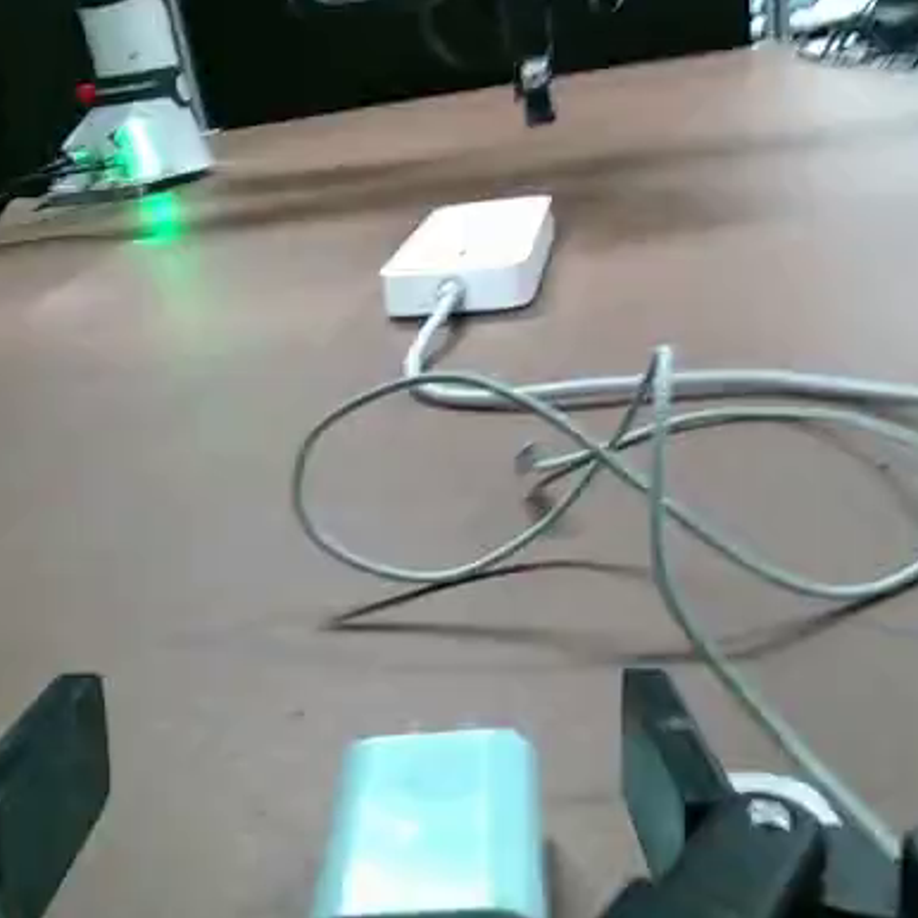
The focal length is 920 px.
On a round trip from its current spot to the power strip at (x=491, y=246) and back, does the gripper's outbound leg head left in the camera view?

No.

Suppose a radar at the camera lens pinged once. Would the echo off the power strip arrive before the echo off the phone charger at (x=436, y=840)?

No.

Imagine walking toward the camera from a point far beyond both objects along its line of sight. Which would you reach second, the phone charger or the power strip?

The phone charger.

